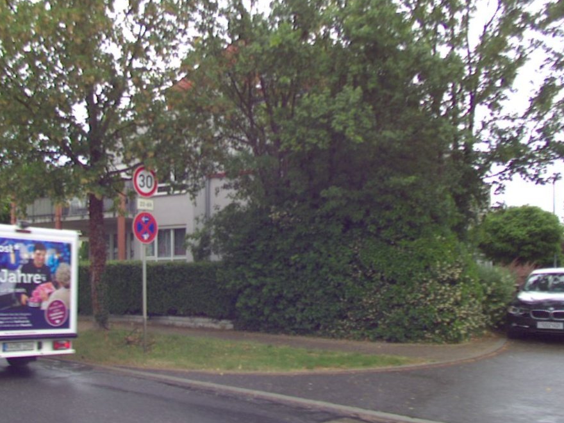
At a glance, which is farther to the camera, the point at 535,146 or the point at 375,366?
the point at 535,146

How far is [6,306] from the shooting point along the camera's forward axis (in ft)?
25.4

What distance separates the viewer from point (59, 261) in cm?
842

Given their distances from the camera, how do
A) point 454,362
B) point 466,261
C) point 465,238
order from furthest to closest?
point 465,238 > point 466,261 > point 454,362

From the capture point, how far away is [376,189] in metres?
13.0

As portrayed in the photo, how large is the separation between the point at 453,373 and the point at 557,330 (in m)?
3.50

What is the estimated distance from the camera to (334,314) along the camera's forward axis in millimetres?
14010

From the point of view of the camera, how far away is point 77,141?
1255 cm

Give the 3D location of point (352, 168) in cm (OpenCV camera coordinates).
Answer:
(136, -81, 1316)

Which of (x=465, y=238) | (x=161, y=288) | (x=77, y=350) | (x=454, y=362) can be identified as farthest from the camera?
(x=161, y=288)

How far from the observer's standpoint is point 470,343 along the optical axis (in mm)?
13148

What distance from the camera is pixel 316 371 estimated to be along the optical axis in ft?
34.4

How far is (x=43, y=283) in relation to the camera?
8173mm

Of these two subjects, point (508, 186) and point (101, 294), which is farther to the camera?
point (508, 186)

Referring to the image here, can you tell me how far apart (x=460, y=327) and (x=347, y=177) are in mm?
3833

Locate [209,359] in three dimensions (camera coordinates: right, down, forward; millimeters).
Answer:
(-1345, 2685, 11669)

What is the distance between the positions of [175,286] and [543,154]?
9282 mm

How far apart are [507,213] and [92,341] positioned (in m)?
12.0

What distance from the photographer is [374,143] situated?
12273 millimetres

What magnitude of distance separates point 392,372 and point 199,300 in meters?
7.03

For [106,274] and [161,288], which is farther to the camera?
[161,288]

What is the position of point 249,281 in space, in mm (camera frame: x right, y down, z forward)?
(-766, 1591, 14955)

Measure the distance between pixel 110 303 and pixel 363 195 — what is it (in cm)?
698
